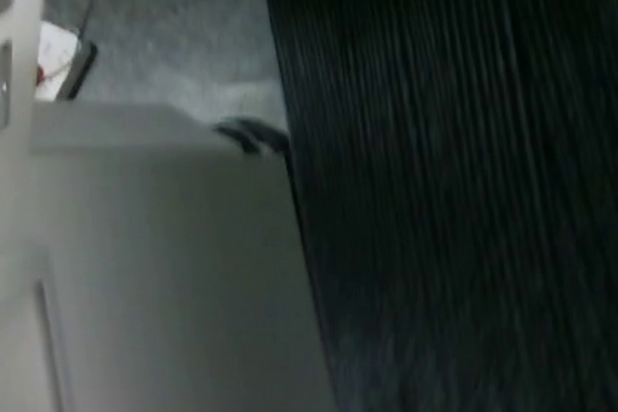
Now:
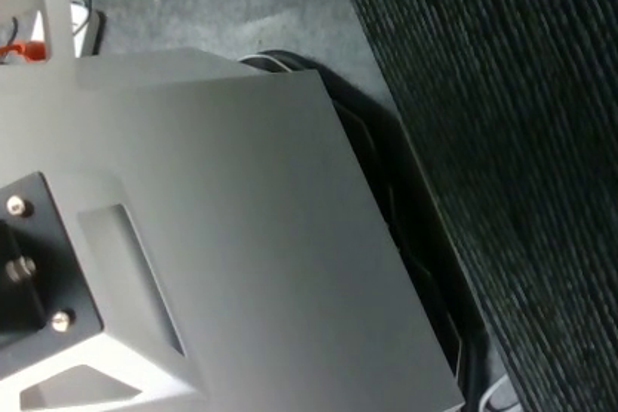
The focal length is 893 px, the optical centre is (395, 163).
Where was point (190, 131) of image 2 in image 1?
[135, 205]
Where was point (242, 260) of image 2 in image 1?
[155, 343]
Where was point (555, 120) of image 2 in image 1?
[452, 311]
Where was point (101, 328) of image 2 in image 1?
out of view
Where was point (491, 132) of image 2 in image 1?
[391, 308]
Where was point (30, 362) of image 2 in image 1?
out of view
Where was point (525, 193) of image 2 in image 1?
[410, 374]
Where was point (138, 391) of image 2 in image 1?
out of view
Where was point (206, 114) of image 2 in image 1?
[157, 189]
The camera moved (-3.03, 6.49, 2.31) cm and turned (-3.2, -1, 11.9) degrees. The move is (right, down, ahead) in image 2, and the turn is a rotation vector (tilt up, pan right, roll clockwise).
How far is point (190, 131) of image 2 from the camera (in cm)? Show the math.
Match in image 1: (135, 205)
Lens distortion: small
Without the rotation = (135, 205) rotated by (3.2, 1, -11.9) degrees = (161, 206)
Shift in y = 206 - 131 = 75 px
Pixels from centre = 206 - 163 = 43 px
Depth = (focal length · move down - pixels from centre · move ahead) / shift = (893 · 6.49 - 43 · 2.31) / 75 = (5795.57 - 99.33) / 75 = 5696.24 / 75 = 75.9 cm
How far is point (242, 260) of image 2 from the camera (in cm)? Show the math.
Match in image 1: (155, 343)
Lens distortion: small
Without the rotation = (155, 343) rotated by (3.2, 1, -11.9) degrees = (211, 334)
Shift in y = 334 - 260 = 74 px
Pixels from centre = 334 - 163 = 171 px
Depth = (focal length · move down - pixels from centre · move ahead) / shift = (893 · 6.49 - 171 · 2.31) / 74 = (5795.57 - 395.01) / 74 = 5400.56 / 74 = 73.0 cm
